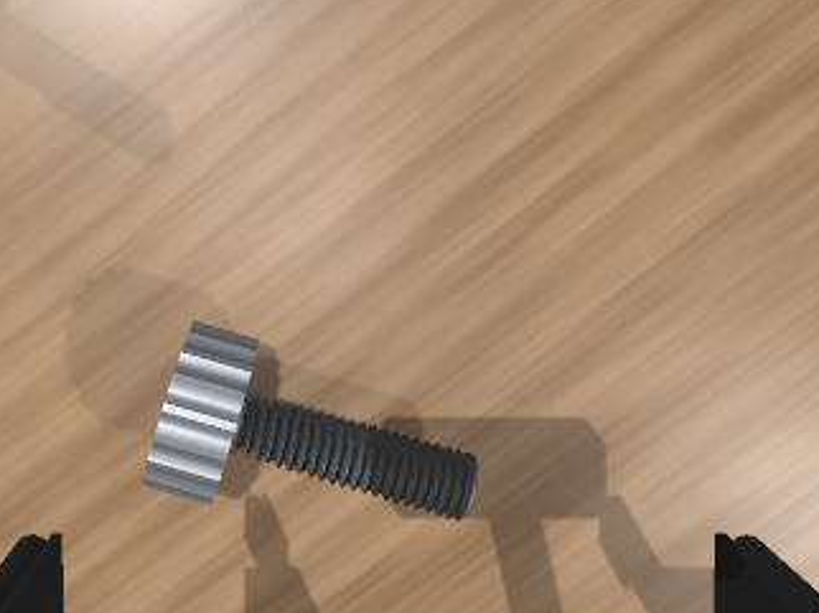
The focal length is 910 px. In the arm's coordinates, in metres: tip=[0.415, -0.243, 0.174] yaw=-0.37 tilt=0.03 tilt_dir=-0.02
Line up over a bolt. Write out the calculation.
Bolt: pixel (288, 436)
Spot straight below the gripper: (337, 360)
Gap right in the picture ≈ -0.015 m
Gap up in the picture ≈ -0.014 m
Picture right, in the arm's axes = (cos(yaw), sin(yaw)) = (cos(-0.37), sin(-0.37)) = (0.932, -0.362)
Picture up, in the arm's axes = (-sin(yaw), cos(yaw)) = (0.362, 0.932)
Move = gap right · picture right + gap up · picture up = -0.015 · (0.932, -0.362) + (-0.014) · (0.362, 0.932) = (-0.019, -0.008) m
Target = tip + move = (0.415, -0.243) + (-0.019, -0.008) = (0.396, -0.251) m
Length of the move = √((-0.019)² + (-0.008)²) = 0.021 m
Already lined up (within 0.02 m)? 0.021 ≥ 0.02, so no
